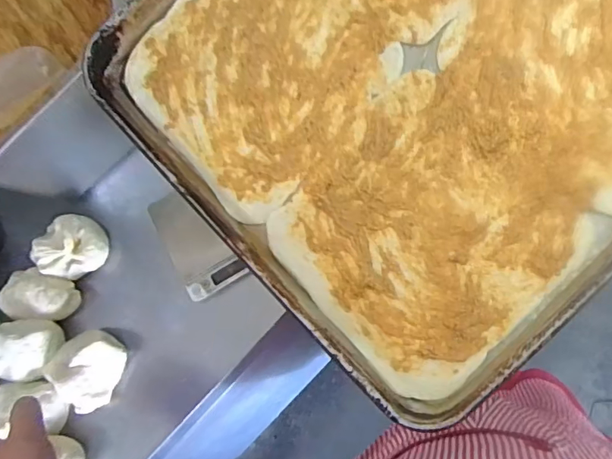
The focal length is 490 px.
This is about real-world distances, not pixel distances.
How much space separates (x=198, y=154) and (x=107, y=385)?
0.307m

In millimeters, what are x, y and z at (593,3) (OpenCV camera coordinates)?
(210, -165, 338)

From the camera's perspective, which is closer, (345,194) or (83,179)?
(345,194)

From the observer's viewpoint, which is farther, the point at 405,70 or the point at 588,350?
the point at 588,350

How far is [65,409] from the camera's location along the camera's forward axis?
0.580 metres

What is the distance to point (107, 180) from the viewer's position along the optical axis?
0.632 metres

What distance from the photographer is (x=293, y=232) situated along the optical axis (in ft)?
1.233

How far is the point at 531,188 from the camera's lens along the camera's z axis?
1.088 ft

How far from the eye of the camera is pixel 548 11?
0.345 m

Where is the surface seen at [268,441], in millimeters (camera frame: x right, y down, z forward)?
(-91, 554, 1274)

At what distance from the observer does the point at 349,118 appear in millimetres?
381

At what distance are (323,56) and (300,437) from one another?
1.147 m

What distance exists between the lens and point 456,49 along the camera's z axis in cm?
36.2

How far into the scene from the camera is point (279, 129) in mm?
393

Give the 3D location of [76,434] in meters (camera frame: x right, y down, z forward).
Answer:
(-0.248, 0.229, 0.580)

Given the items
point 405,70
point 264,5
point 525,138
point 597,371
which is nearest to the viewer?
point 525,138

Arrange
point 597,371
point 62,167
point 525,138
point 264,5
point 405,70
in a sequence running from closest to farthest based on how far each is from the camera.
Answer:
point 525,138, point 405,70, point 264,5, point 62,167, point 597,371

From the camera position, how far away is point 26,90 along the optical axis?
0.469 metres

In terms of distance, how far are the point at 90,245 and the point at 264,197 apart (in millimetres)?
305

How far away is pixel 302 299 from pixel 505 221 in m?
0.156

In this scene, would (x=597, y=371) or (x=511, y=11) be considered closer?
(x=511, y=11)

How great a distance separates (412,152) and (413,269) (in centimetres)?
8.8

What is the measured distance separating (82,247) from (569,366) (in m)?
1.114
